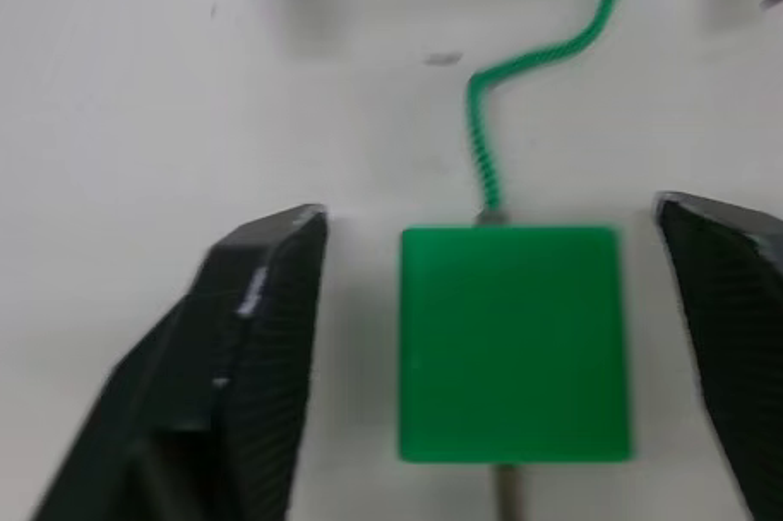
The dark green block at (511, 312) has a width of 0.029 m.
The distance between the lens and the dark green block at (511, 312) is 0.089 m.
